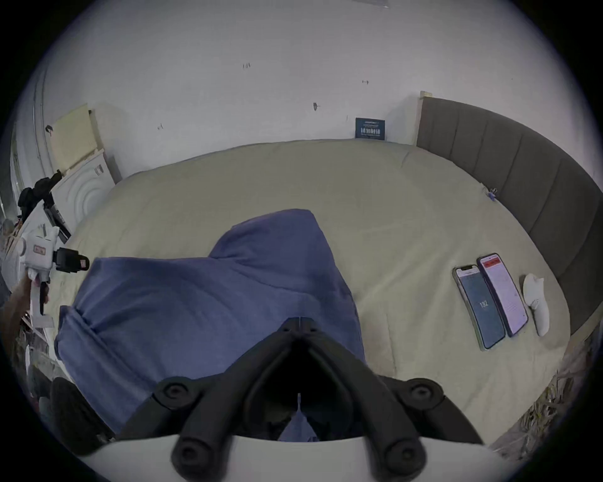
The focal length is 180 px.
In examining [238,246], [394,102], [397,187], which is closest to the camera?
[238,246]

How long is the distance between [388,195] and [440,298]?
259 mm

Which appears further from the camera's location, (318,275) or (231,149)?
(231,149)

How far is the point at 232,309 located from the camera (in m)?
0.19

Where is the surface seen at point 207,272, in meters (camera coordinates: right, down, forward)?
(-0.127, 0.042, 0.218)

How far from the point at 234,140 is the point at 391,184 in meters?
0.90

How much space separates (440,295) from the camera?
0.644 ft

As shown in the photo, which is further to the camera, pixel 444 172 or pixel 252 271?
pixel 444 172

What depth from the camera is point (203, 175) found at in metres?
0.57

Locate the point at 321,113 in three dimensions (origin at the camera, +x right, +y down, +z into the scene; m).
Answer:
(0.105, -0.686, 0.792)

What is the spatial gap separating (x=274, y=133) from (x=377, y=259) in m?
0.92

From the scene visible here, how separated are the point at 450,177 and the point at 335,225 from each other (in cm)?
47.5

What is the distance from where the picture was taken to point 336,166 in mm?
513

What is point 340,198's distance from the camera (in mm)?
371

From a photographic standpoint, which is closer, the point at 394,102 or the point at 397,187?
the point at 397,187

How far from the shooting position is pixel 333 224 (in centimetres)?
31.1

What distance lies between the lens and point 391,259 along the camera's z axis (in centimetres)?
24.9

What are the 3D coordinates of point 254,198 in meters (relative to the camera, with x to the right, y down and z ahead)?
(-0.108, -0.098, 0.395)

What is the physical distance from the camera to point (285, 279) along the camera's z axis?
0.21m

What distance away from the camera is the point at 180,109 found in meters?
0.70

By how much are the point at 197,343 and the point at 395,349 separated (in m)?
0.23

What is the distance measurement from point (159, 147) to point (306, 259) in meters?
1.31

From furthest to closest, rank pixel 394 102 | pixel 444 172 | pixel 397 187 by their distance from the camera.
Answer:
pixel 394 102 → pixel 444 172 → pixel 397 187
